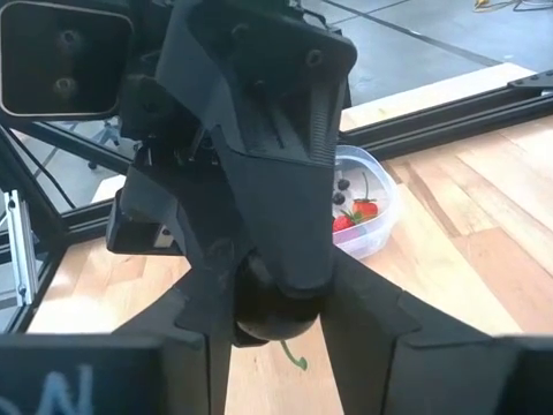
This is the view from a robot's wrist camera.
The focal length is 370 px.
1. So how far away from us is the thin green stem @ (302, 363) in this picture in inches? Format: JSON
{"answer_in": 12.1}
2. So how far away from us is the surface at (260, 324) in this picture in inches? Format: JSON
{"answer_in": 3.8}
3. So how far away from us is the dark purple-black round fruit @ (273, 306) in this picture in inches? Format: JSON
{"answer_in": 3.7}
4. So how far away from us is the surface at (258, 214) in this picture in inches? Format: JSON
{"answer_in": 3.7}
